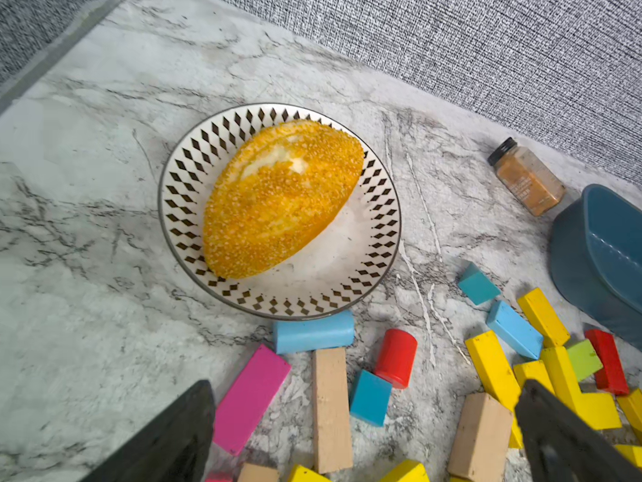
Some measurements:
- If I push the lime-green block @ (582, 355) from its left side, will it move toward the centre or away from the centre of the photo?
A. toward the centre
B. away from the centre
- B.
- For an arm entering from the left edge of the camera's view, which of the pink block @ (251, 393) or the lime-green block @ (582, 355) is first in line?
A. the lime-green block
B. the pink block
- B.
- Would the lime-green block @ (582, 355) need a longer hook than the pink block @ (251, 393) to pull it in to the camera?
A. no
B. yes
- B.
